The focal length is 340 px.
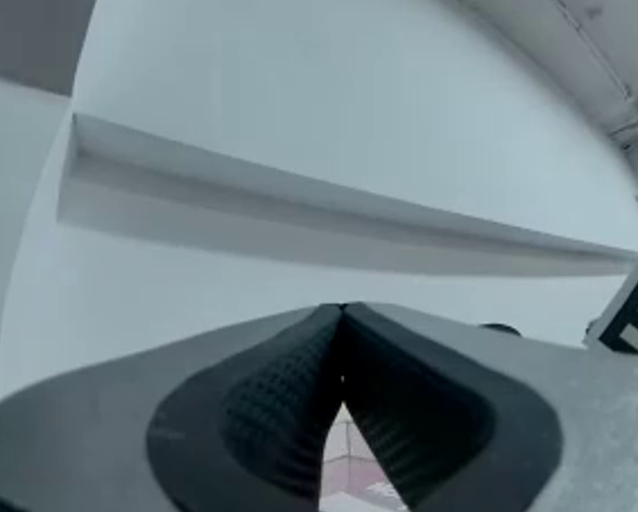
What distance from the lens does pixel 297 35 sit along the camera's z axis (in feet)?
2.636

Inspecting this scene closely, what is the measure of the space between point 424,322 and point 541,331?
5.374 feet

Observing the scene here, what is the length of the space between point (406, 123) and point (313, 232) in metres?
0.442

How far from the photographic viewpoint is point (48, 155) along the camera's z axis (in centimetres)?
42.7

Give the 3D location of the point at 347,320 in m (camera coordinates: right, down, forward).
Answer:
(0.009, 0.021, 0.113)

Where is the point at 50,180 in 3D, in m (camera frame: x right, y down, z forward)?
(-0.439, -0.093, 0.476)

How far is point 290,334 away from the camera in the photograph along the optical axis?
10.3cm

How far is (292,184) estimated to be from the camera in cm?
75.6

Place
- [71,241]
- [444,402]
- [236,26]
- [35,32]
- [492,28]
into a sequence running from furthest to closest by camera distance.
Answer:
[492,28], [236,26], [71,241], [35,32], [444,402]

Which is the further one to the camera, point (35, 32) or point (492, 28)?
point (492, 28)

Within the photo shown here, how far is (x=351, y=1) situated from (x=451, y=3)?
3.534ft

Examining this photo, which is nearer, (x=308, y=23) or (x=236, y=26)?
(x=236, y=26)

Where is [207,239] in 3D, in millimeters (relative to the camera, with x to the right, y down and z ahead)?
(-243, -30, 743)

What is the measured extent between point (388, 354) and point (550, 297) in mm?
1800

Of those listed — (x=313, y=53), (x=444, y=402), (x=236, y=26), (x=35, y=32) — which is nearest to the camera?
(x=444, y=402)

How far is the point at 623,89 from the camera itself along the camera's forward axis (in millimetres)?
2438

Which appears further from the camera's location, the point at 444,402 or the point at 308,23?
the point at 308,23

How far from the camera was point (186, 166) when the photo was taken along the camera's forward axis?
66.8 centimetres

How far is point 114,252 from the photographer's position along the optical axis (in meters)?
0.635

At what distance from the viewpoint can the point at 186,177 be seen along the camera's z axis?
72.7 centimetres

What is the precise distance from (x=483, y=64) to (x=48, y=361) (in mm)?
2057

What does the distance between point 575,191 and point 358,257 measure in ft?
5.414

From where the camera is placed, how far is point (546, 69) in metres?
2.334
